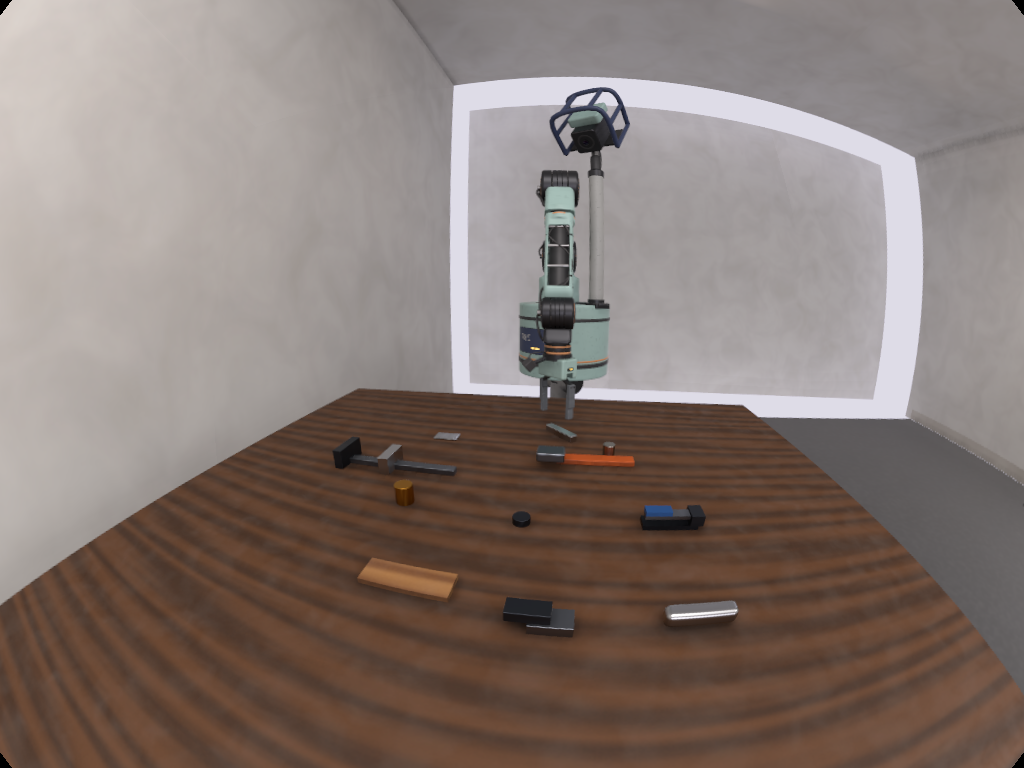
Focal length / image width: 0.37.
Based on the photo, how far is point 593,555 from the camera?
47.2cm

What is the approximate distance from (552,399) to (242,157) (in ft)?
4.662

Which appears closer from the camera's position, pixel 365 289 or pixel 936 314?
pixel 365 289

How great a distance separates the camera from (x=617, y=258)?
384.5 centimetres

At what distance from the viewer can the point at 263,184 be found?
1.101m

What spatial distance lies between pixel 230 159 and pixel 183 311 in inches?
22.21

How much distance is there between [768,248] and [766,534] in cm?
434.4

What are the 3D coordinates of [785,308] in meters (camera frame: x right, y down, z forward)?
(3.222, -0.889, 3.615)

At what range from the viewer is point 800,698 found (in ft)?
0.649

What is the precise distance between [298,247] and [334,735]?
166.6cm

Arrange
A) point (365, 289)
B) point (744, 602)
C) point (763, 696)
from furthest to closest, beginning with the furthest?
point (365, 289), point (744, 602), point (763, 696)

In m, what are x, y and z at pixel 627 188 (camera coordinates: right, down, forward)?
(1.255, -2.124, 3.627)

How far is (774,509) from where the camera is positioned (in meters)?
0.527

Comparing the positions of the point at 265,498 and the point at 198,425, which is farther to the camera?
the point at 198,425

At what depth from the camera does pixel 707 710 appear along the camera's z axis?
0.727ft

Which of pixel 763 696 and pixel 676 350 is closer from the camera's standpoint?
pixel 763 696

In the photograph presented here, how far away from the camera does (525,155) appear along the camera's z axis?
3705 mm

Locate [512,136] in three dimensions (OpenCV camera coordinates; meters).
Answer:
(0.006, -2.791, 3.665)

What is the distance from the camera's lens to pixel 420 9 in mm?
1694

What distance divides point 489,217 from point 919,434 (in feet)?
17.792

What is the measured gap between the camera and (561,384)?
1.413 metres

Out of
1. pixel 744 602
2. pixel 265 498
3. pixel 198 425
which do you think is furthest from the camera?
pixel 198 425

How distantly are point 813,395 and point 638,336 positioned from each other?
2.544 meters
